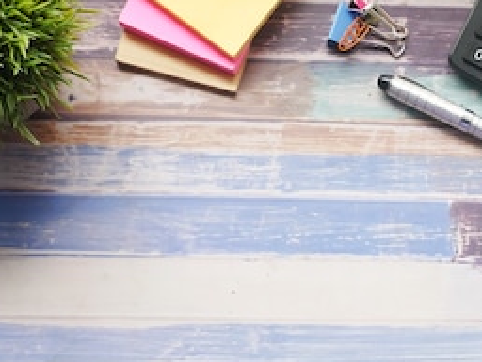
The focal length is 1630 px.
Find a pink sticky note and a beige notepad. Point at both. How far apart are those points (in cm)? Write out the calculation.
Pink sticky note: pixel (174, 32), depth ≈ 98.8 cm
Beige notepad: pixel (172, 65), depth ≈ 99.5 cm
Difference in the image plane ≈ 1.8 cm
Depth difference = 99.5 − 98.8 = 0.7 cm
Distance = √(difference in the image plane² + depth difference²) = √(1.8² + 0.7²) = 1.9 cm
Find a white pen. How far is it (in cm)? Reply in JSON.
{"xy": [479, 127], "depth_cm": 99.1}
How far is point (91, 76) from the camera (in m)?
0.997
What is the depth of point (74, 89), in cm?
99.7
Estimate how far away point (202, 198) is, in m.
0.992
